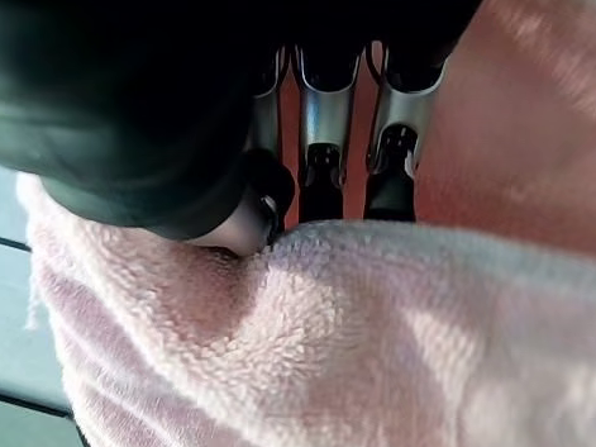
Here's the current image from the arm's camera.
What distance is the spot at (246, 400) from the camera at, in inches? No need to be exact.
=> 4 in
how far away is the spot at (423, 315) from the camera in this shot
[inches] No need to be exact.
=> 4 in
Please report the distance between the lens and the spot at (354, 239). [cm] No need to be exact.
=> 11 cm
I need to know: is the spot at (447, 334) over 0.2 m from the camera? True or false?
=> False
